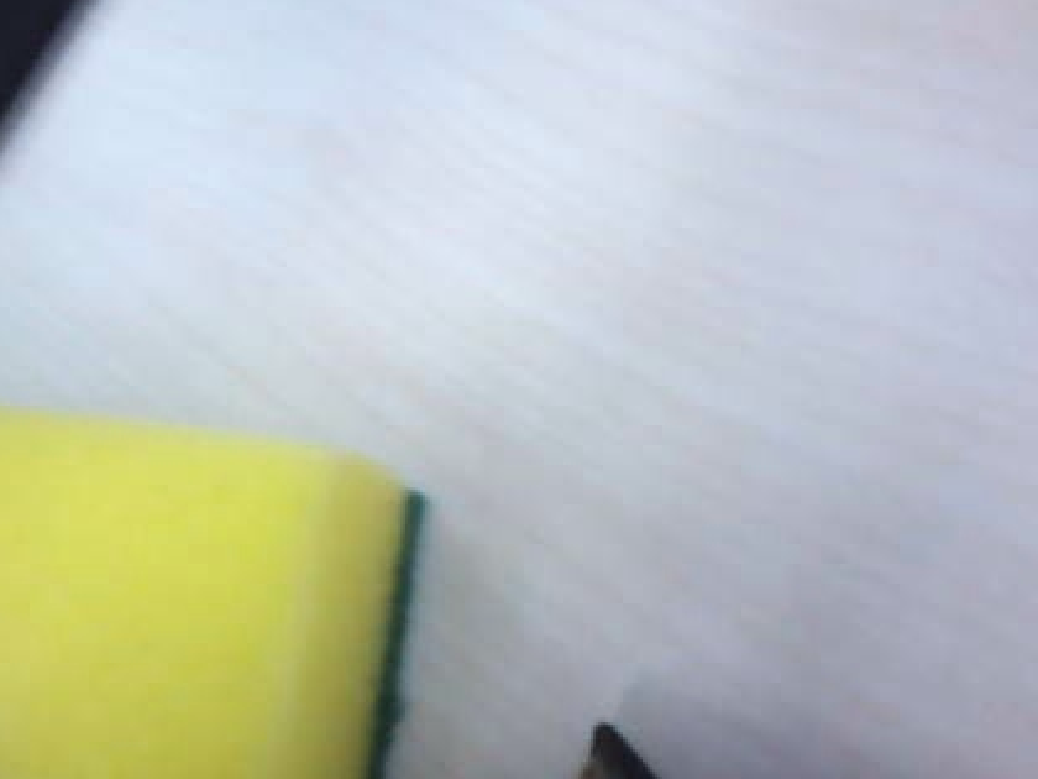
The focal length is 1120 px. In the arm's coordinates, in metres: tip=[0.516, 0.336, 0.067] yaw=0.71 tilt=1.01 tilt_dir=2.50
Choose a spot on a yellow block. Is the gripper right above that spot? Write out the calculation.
Yellow block: at (124, 626)
Going straight down, the gripper lands at: (255, 741)
Error right in the picture ≈ -0.004 m
Error up in the picture ≈ 0.006 m
Picture right, in the arm's axes = (cos(yaw), sin(yaw)) = (cos(0.71), sin(0.71)) = (0.758, 0.652)
Picture up, in the arm's axes = (-sin(yaw), cos(yaw)) = (-0.652, 0.758)
Move = error right × picture right + error up × picture up = -0.004 × (0.758, 0.652) + 0.006 × (-0.652, 0.758) = (-0.007, 0.002) m
Goal = tip + move = (0.516, 0.336) + (-0.007, 0.002) = (0.509, 0.338) m
Distance to move = √((-0.007)² + 0.002²) = 0.007 m
Lined up (within 0.02 m)? 0.007 < 0.02, so yes
